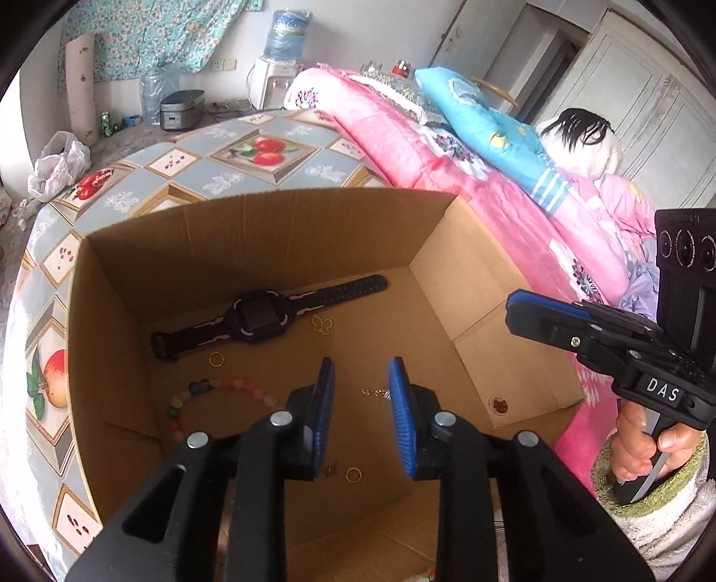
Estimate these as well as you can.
i need the depth for the black watch
Use centimeters. Format: JSON Answer: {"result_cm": 21.2}
How far off is the point at (479, 400) from the point at (299, 215)? Use centimeters. Format: JSON Answer: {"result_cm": 24.4}
i need the depth for the pink bed at (492, 187)
Use centimeters. Format: JSON Answer: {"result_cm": 46.7}
Of the point at (246, 102) and the open cardboard box at (487, 250), which sits deeper in the scene? Format: JSON Answer: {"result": "point at (246, 102)"}
